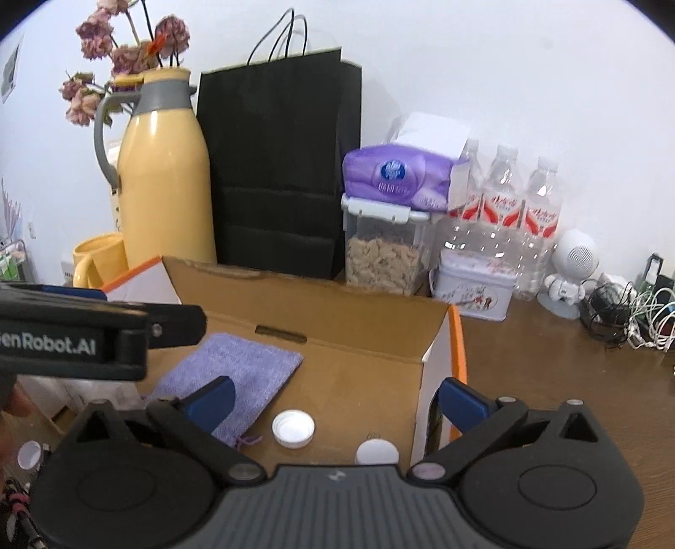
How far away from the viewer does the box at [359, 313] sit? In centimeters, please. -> About 28.9 cm.
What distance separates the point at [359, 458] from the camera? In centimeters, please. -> Roughly 19.3 cm from the viewpoint.
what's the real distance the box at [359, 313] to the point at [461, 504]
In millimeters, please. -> Around 245 mm, point to point.
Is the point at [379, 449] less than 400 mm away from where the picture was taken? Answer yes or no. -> yes
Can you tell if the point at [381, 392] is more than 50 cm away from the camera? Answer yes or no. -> no
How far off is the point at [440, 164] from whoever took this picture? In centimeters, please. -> Estimated at 30.5 cm.
